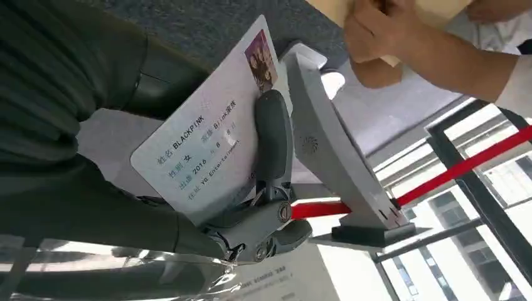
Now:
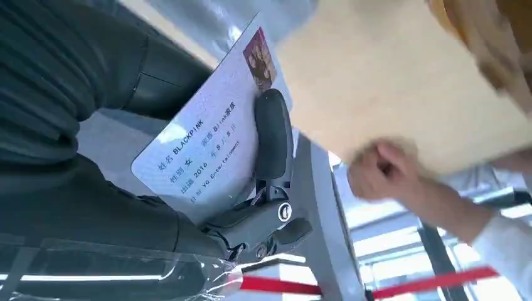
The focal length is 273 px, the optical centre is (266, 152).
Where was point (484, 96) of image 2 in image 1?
out of view
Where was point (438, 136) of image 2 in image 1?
out of view
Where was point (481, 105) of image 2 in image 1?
out of view
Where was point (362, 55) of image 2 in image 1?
out of view
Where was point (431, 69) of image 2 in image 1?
out of view
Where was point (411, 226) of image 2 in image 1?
[421, 139]
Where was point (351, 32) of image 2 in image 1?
out of view
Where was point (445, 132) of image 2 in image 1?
out of view
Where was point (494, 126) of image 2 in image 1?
out of view
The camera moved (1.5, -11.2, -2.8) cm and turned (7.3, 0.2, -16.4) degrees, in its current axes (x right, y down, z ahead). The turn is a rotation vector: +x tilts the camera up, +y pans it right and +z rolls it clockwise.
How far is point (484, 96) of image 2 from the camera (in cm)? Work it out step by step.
Same point in image 1: out of view, so can't triangulate
Depth by eye ≈ 32.2 cm
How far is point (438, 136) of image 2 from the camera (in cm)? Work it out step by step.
Same point in image 1: out of view, so can't triangulate
Depth by eye ≈ 38.8 cm
